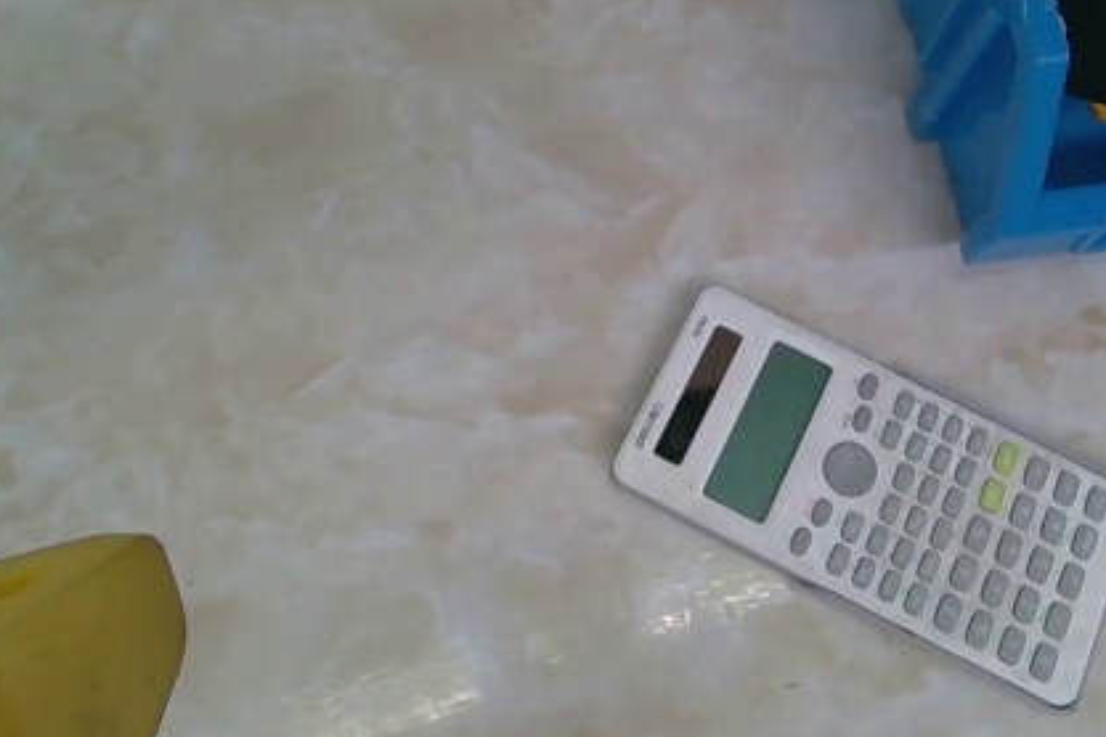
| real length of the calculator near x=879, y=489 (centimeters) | 16.9 |
